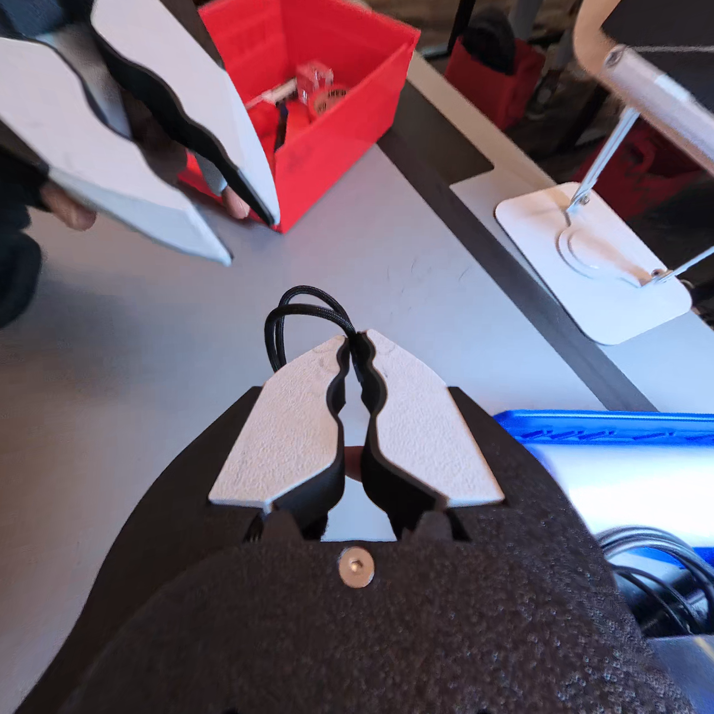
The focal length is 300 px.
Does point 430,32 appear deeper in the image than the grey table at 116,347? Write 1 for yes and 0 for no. 1
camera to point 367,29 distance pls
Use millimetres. 377
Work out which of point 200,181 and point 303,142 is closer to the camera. point 303,142
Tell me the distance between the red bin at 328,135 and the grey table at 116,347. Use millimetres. 296
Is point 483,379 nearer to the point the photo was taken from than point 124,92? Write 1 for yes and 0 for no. 0
